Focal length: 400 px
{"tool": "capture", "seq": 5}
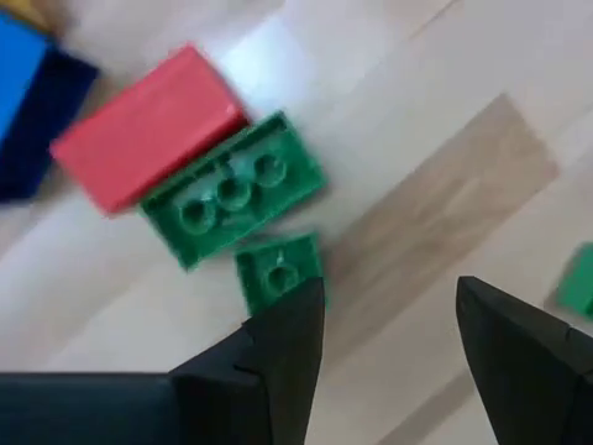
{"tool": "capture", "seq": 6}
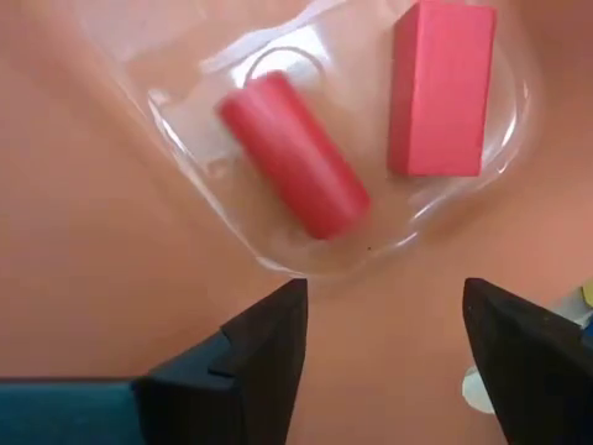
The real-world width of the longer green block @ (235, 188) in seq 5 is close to 1.3 inches.
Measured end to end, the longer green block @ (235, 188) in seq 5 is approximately 2.6 inches.
